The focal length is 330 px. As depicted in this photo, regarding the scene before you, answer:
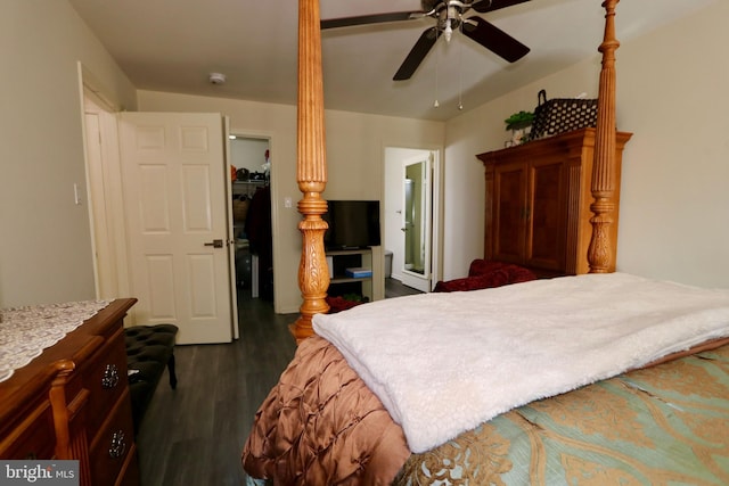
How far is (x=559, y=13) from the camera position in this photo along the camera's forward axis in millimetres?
2105

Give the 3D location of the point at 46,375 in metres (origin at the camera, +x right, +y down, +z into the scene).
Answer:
(-0.64, 0.27, 0.66)

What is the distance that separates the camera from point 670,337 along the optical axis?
73 cm

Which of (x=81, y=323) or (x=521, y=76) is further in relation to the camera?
(x=521, y=76)

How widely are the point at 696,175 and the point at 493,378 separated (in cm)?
251

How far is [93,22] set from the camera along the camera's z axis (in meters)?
2.14

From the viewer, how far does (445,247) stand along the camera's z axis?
453 cm

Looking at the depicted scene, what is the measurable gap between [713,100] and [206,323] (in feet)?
13.3

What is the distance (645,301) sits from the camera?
1042 millimetres

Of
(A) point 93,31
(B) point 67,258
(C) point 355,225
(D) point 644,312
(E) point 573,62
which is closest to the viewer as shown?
(D) point 644,312

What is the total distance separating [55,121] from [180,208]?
125 centimetres

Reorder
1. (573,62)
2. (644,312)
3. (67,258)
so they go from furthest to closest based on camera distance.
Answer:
(573,62)
(67,258)
(644,312)

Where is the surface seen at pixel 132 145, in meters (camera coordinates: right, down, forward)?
(-1.97, -0.83, 2.78)

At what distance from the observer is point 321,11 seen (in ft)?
6.77

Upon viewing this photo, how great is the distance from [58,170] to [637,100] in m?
3.69

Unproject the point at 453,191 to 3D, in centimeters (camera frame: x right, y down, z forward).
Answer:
(118, -67, 432)

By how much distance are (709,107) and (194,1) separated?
10.5ft

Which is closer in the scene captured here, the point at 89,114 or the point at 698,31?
the point at 698,31

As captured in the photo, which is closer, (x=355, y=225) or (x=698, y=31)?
(x=698, y=31)

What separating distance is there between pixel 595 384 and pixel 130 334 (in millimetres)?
2387

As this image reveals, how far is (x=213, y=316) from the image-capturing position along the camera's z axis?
3.03 metres

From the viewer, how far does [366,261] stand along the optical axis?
4234 millimetres

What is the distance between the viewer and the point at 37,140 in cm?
153
